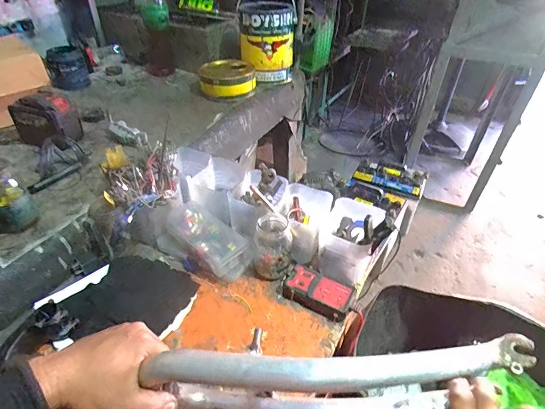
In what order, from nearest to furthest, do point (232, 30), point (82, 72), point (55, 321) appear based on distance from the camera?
point (55, 321) < point (82, 72) < point (232, 30)

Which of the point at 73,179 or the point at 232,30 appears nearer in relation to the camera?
the point at 73,179

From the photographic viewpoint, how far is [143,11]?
1016 mm

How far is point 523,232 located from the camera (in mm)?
1413

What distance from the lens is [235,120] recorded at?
93.3cm

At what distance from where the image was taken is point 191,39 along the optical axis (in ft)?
3.67

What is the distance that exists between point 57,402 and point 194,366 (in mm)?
142

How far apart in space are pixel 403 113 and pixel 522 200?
658 millimetres

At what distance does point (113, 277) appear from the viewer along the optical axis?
23.60 inches

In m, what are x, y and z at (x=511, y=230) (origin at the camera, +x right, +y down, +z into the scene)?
(0.964, 0.104, 1.417)

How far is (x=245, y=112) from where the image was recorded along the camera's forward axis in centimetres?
95.8

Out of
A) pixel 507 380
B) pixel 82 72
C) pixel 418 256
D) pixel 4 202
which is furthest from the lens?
pixel 418 256

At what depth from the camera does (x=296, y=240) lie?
622mm

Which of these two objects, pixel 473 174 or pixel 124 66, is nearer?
pixel 124 66

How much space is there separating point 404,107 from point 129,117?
4.090 ft

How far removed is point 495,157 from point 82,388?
1459mm

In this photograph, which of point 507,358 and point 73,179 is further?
point 73,179

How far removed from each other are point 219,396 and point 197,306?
0.516ft

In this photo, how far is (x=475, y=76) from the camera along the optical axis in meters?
2.10

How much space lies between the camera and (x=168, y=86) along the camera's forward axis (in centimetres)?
106.0

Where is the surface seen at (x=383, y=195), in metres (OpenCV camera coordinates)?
(0.387, -0.032, 1.219)

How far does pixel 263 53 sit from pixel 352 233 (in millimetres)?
660

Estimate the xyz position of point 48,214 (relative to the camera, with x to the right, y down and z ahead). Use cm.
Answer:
(-38.9, 1.8, 60.9)
